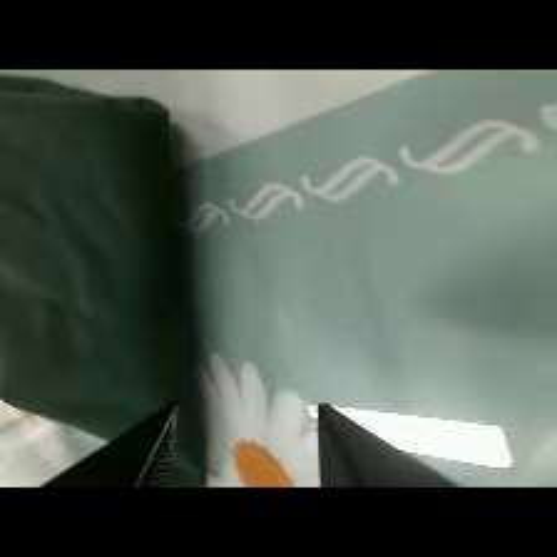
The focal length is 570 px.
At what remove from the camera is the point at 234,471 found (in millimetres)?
287

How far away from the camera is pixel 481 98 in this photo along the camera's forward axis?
0.131 m

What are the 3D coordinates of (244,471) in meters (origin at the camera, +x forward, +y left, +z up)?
(0.279, -0.002, -0.079)

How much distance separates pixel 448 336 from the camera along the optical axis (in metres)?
0.161

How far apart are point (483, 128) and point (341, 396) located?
10.5cm

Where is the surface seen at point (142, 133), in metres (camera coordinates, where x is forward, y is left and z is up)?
(0.213, 0.037, 0.066)

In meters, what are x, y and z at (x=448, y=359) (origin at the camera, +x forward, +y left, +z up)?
(0.164, -0.060, -0.014)

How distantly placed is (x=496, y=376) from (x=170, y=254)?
0.443ft

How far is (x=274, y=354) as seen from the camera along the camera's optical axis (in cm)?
22.4

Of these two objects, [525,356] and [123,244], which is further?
[123,244]

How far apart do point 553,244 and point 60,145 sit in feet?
0.610

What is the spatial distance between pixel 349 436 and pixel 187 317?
0.112 meters

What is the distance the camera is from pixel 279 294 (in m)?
0.208

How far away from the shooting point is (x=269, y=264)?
205mm

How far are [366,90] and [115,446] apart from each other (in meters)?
0.116

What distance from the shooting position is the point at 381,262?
16.8 centimetres

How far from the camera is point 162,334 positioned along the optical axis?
0.248m

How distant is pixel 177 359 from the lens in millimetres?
256

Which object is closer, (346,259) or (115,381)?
(346,259)
